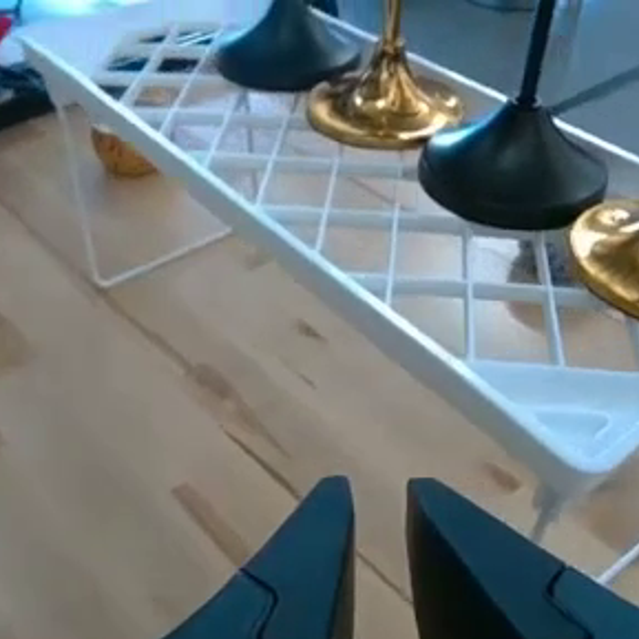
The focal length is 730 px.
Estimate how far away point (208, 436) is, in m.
0.372
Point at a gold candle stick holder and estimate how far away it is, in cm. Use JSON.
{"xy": [381, 109], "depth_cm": 29.3}
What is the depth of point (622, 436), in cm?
17.1
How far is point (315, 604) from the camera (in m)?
0.068
